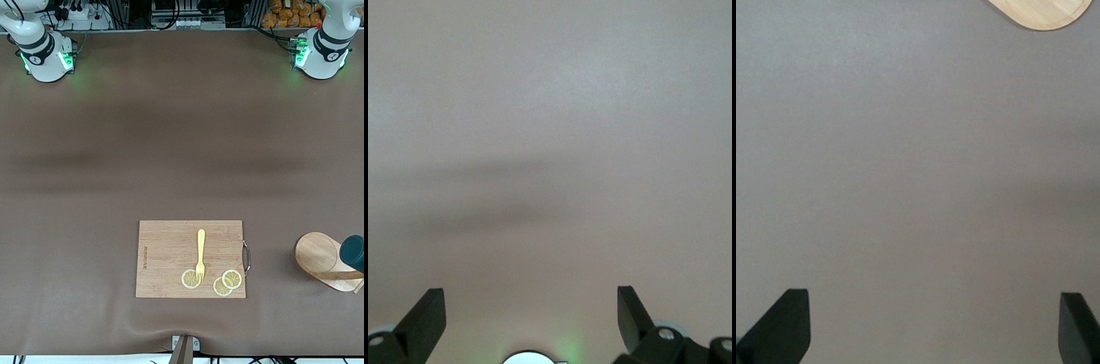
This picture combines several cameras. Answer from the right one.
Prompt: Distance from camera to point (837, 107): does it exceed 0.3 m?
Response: Yes

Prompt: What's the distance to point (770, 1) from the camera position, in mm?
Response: 596 mm

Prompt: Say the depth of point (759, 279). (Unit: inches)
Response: 27.9 in

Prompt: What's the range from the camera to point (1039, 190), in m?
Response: 0.609 m

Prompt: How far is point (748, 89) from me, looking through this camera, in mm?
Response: 631 mm

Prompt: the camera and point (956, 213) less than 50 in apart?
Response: Yes

